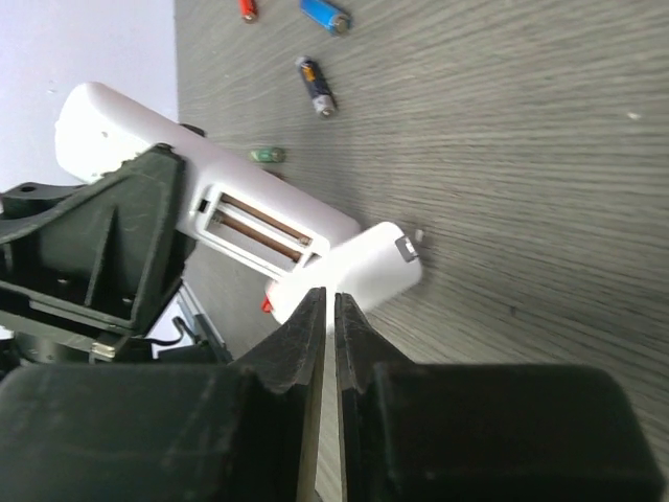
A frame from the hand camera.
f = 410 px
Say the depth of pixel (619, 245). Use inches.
3.9 inches
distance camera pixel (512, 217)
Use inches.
4.9 inches
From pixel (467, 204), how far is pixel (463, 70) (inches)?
1.8 inches
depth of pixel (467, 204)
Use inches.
5.5 inches
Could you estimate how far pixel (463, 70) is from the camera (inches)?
5.4 inches
